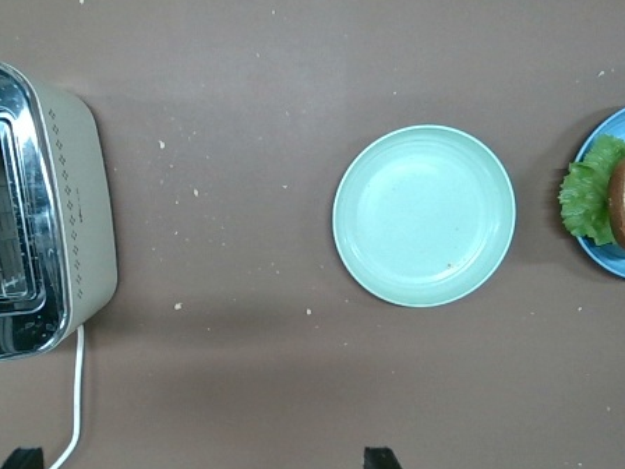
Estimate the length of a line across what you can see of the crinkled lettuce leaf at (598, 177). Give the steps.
Actual size ≈ 11.1 cm
Opposite edges: (580, 236), (611, 135)
Size in the image = √((611 - 580)² + (236 - 135)²) = 106 px
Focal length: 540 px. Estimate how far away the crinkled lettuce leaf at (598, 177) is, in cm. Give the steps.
Distance = focal length · actual size / size in the image = 540 · 11.1 / 106 = 56.5 cm
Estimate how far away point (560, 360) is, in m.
0.626
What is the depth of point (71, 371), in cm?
64.7
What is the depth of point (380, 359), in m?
0.632
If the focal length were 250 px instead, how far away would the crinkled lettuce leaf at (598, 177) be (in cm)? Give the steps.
Distance = focal length · actual size / size in the image = 250 · 11.1 / 106 = 26.2 cm
